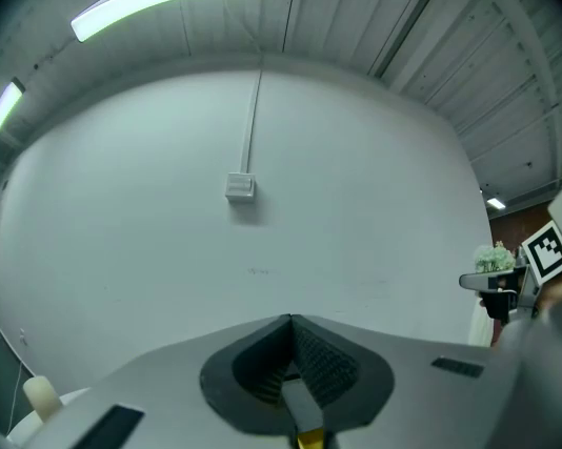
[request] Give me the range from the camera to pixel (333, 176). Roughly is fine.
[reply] 60 centimetres
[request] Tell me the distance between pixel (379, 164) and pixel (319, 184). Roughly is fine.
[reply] 36 centimetres
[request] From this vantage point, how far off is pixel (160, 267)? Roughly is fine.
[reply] 44 centimetres
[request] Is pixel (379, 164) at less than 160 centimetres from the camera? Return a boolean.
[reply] true
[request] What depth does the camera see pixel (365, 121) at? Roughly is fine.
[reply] 74 centimetres
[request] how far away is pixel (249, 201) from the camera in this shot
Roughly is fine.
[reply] 52 centimetres
